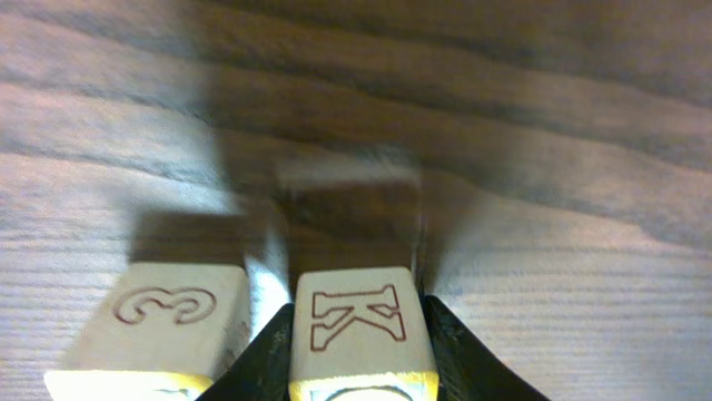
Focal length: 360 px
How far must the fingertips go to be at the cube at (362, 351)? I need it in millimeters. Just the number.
23

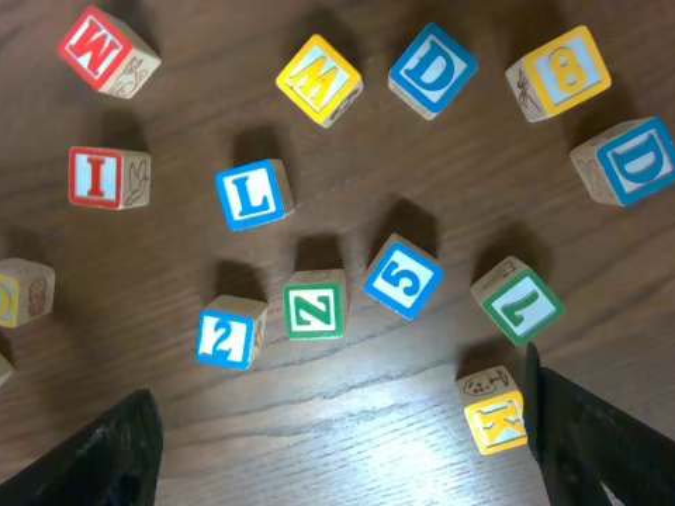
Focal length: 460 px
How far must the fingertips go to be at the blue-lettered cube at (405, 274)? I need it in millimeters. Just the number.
138

